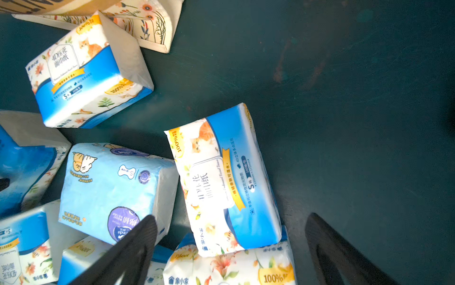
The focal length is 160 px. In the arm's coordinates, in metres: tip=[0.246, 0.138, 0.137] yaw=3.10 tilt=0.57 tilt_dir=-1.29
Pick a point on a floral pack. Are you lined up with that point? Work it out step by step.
Floral pack: pixel (226, 177)
Going straight down, the gripper lands at: (240, 197)
Gap right in the picture ~ -0.014 m
Gap up in the picture ~ 0.015 m
Picture right, in the arm's axes = (cos(yaw), sin(yaw)) = (cos(3.10), sin(3.10)) = (-0.999, 0.042)
Picture up, in the arm's axes = (-sin(yaw), cos(yaw)) = (-0.042, -0.999)
Move = gap right * picture right + gap up * picture up = -0.014 * (-0.999, 0.042) + 0.015 * (-0.042, -0.999) = (0.013, -0.016) m
New position = tip + move = (0.246, 0.138) + (0.013, -0.016) = (0.259, 0.122) m
Distance to move = sqrt(0.013**2 + (-0.016)**2) = 0.021 m
Lined up (within 0.02 m)? 0.021 >= 0.02, so no
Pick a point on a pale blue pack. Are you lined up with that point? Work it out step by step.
Pale blue pack: pixel (108, 187)
Going straight down, the gripper lands at: (240, 197)
Gap right in the picture ~ -0.162 m
Gap up in the picture ~ -0.005 m (measured parallel to the ground, though from here the point appears above the landing spot)
Picture right, in the arm's axes = (cos(yaw), sin(yaw)) = (cos(3.10), sin(3.10)) = (-0.999, 0.042)
Picture up, in the arm's axes = (-sin(yaw), cos(yaw)) = (-0.042, -0.999)
Move = gap right * picture right + gap up * picture up = -0.162 * (-0.999, 0.042) + (-0.005) * (-0.042, -0.999) = (0.162, -0.002) m
New position = tip + move = (0.246, 0.138) + (0.162, -0.002) = (0.408, 0.136) m
Distance to move = sqrt(0.162**2 + (-0.002)**2) = 0.162 m
Lined up (within 0.02 m)? 0.162 >= 0.02, so no
